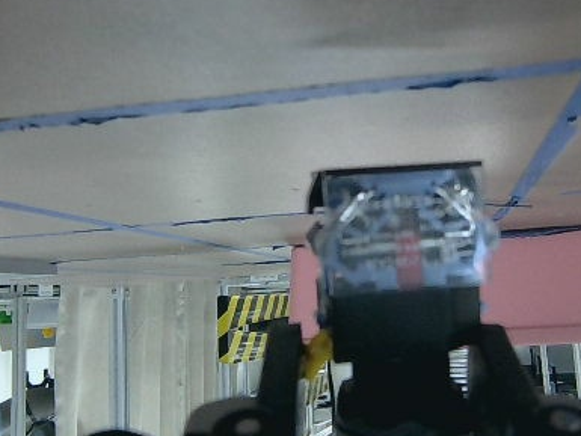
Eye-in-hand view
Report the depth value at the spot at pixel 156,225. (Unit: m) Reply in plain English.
Maybe 0.445 metres.
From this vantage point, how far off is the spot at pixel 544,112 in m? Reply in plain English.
That's 0.204 metres.
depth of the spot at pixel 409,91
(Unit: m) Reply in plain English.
It's roughly 0.177 metres from the lens.
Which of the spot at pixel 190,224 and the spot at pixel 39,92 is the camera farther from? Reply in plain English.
The spot at pixel 190,224, it's more distant.
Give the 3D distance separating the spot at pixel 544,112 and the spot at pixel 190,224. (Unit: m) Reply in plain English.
It comes to 0.274 metres.
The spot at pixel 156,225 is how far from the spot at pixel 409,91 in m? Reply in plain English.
Close to 0.293 metres.
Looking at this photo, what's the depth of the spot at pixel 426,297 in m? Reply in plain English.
The spot at pixel 426,297 sits about 0.143 metres away.
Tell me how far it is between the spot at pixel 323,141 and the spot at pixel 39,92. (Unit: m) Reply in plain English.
It comes to 0.093 metres.
